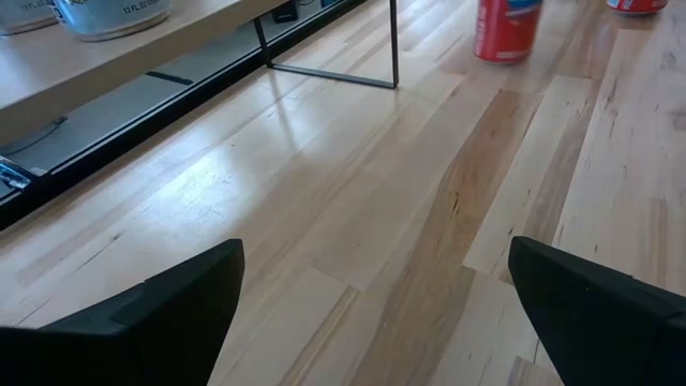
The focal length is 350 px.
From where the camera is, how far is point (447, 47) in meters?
0.462

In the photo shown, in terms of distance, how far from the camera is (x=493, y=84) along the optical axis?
1.245 feet

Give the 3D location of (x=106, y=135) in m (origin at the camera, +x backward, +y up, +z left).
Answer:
(-0.373, 0.065, 0.259)

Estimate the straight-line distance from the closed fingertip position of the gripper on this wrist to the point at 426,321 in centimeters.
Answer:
11.0

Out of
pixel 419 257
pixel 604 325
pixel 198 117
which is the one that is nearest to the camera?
pixel 604 325

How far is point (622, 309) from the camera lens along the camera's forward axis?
6.7 cm

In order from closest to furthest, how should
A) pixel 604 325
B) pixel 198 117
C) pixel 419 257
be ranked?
1. pixel 604 325
2. pixel 419 257
3. pixel 198 117

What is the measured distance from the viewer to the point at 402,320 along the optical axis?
0.662 feet

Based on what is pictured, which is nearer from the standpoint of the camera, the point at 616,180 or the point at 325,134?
the point at 616,180

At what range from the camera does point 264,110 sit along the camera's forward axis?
0.406 meters

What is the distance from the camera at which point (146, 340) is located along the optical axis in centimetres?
6.3

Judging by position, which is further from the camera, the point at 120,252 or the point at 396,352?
the point at 120,252

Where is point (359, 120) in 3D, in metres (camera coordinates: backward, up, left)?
(-0.363, 0.078, -0.015)

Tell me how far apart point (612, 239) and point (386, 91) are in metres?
0.263

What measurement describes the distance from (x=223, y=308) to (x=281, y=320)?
130mm

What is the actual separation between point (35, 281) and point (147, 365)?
28.3cm

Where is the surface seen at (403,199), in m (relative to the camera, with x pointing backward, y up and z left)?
(-0.271, -0.003, -0.045)

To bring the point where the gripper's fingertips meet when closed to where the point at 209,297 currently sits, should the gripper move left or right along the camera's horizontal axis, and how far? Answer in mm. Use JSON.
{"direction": "left", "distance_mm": 43}

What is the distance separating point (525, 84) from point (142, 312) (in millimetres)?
409

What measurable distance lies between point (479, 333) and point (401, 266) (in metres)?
0.061

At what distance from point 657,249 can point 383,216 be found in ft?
0.565

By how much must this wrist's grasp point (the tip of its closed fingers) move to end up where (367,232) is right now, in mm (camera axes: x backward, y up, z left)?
(-143, -7, -6)

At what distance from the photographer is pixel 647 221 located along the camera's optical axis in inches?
8.91

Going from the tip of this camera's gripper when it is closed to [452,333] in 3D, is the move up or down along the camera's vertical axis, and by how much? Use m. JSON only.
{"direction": "down", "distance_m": 0.058}

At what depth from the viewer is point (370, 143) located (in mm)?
332

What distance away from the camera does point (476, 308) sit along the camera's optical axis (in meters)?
0.201

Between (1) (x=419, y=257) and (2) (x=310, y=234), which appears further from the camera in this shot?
(2) (x=310, y=234)
